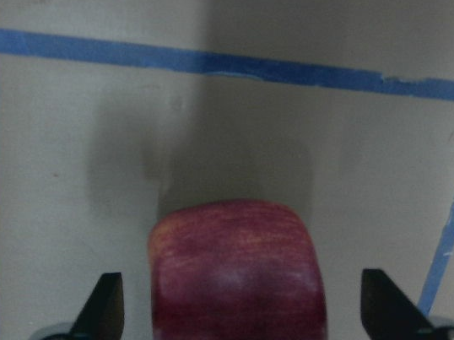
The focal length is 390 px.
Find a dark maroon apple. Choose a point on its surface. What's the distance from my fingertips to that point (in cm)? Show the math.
Where the fingertips would meet: at (239, 279), depth ~ 16.0 cm
Dark maroon apple: at (235, 276), depth ~ 13.7 cm
Forward = object depth - fingertip depth = 13.7 - 16.0 = -2.3 cm
Right of the fingertips ~ -0.3 cm
Down from the fingertips ~ -0.9 cm
Total distance = sqrt(forward**2 + right**2 + down**2) = sqrt((-2.3)**2 + (-0.3)**2 + (-0.9)**2) = 2.5 cm
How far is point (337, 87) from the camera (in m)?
0.183
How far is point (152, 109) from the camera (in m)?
0.175
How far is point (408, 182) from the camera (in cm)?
20.4
